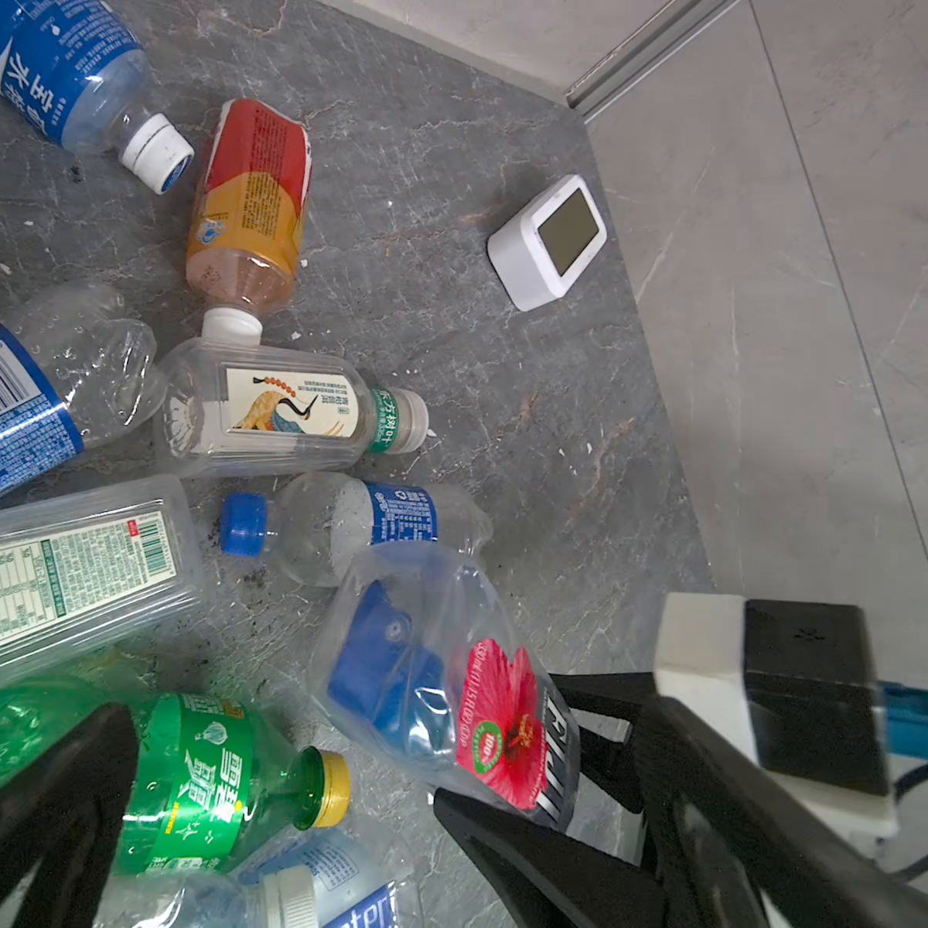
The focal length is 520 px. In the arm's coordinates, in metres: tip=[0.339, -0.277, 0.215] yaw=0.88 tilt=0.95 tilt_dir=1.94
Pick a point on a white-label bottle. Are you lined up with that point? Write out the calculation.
White-label bottle: at (39, 574)
Spot straight below the gripper: (143, 671)
Gap right in the picture ≈ -0.052 m
Gap up in the picture ≈ 0.036 m
Picture right, in the arm's axes = (cos(yaw), sin(yaw)) = (cos(0.88), sin(0.88)) = (0.637, 0.771)
Picture up, in the arm's axes = (-sin(yaw), cos(yaw)) = (-0.771, 0.637)
Move = gap right * picture right + gap up * picture up = -0.052 * (0.637, 0.771) + 0.036 * (-0.771, 0.637) = (-0.061, -0.017) m
Target = tip + move = (0.339, -0.277) + (-0.061, -0.017) = (0.278, -0.294) m
Distance to move = sqrt((-0.061)^2 + (-0.017)^2) = 0.063 m
Lined up (within 0.02 m)? 0.063 >= 0.02, so no
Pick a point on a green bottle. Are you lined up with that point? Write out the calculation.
Green bottle: at (200, 772)
Spot straight below the gripper: (143, 671)
Gap right in the picture ≈ 0.013 m
Gap up in the picture ≈ -0.031 m
Picture right, in the arm's axes = (cos(yaw), sin(yaw)) = (cos(0.88), sin(0.88)) = (0.637, 0.771)
Picture up, in the arm's axes = (-sin(yaw), cos(yaw)) = (-0.771, 0.637)
Move = gap right * picture right + gap up * picture up = 0.013 * (0.637, 0.771) + (-0.031) * (-0.771, 0.637) = (0.032, -0.010) m
Target = tip + move = (0.339, -0.277) + (0.032, -0.010) = (0.371, -0.287) m
Distance to move = sqrt(0.032^2 + (-0.010)^2) = 0.034 m
Lined up (within 0.02 m)? 0.034 >= 0.02, so no
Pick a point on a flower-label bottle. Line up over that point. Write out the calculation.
Flower-label bottle: at (457, 706)
Spot straight below the gripper: (143, 671)
Gap right in the picture ≈ 0.052 m
Gap up in the picture ≈ -0.001 m
Picture right, in the arm's axes = (cos(yaw), sin(yaw)) = (cos(0.88), sin(0.88)) = (0.637, 0.771)
Picture up, in the arm's axes = (-sin(yaw), cos(yaw)) = (-0.771, 0.637)
Move = gap right * picture right + gap up * picture up = 0.052 * (0.637, 0.771) + (-0.001) * (-0.771, 0.637) = (0.034, 0.039) m
Target = tip + move = (0.339, -0.277) + (0.034, 0.039) = (0.373, -0.238) m
Distance to move = sqrt(0.034^2 + 0.039^2) = 0.052 m
Lined up already (within 0.02 m)? 0.052 >= 0.02, so no
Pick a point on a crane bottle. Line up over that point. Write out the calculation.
Crane bottle: at (281, 407)
Spot straight below the gripper: (143, 671)
Gap right in the picture ≈ 0.033 m
Gap up in the picture ≈ 0.113 m
Picture right, in the arm's axes = (cos(yaw), sin(yaw)) = (cos(0.88), sin(0.88)) = (0.637, 0.771)
Picture up, in the arm's axes = (-sin(yaw), cos(yaw)) = (-0.771, 0.637)
Move = gap right * picture right + gap up * picture up = 0.033 * (0.637, 0.771) + 0.113 * (-0.771, 0.637) = (-0.066, 0.097) m
Target = tip + move = (0.339, -0.277) + (-0.066, 0.097) = (0.273, -0.180) m
Distance to move = sqrt((-0.066)^2 + 0.097^2) = 0.117 m
Lined up already (within 0.02 m)? 0.117 >= 0.02, so no
